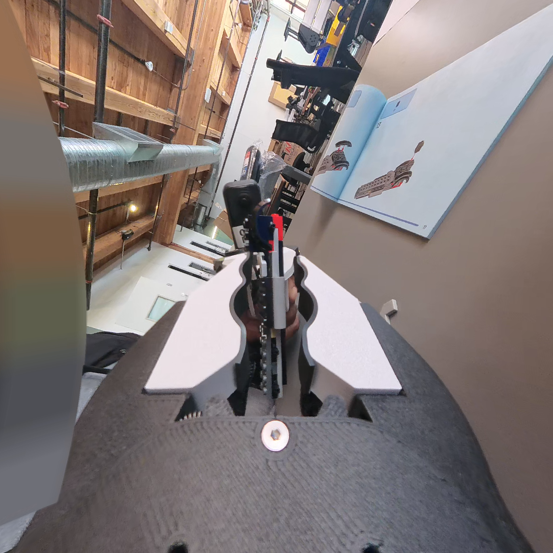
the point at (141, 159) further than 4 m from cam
No.

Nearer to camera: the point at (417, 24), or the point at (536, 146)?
The point at (536, 146).

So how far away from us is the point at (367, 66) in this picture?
Around 0.430 m.

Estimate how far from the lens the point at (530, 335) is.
Around 0.083 m.

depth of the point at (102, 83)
Around 2.507 m.

